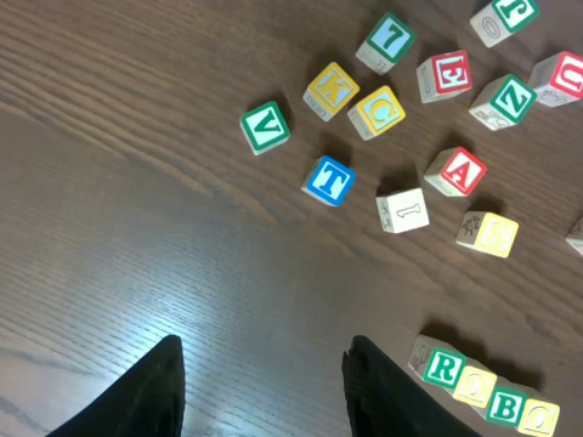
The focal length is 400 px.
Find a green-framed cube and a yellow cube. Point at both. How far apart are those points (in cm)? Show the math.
Green-framed cube: at (262, 123), depth ≈ 30.2 cm
Yellow cube: at (375, 114), depth ≈ 30.5 cm
Gap across the image ≈ 8.8 cm
Depth gap = 30.5 − 30.2 = 0.3 cm
Total distance = √(gap across the image² + depth gap²) = √(8.8² + 0.3²) = 8.8 cm
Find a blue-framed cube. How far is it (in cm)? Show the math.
Position in the image: (329, 180)
Edges: (310, 171), (348, 191)
Size in pixels = √((348 − 310)² + (191 − 171)²) = 43 px
Actual size ≈ 3.3 cm
Depth = focal length × actual size ÷ size in pixels = 400 × 3.3 ÷ 43 = 30.7 cm
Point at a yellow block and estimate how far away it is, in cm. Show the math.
Position in the image: (497, 232)
Edges: (490, 253), (502, 217)
Size in pixels = √((502 − 490)² + (253 − 217)²) = 38 px
Actual size ≈ 3.0 cm
Depth = focal length × actual size ÷ size in pixels = 400 × 3.0 ÷ 38 = 31.6 cm
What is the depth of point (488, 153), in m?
0.340
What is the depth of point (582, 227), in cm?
33.7
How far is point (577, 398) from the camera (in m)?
0.356
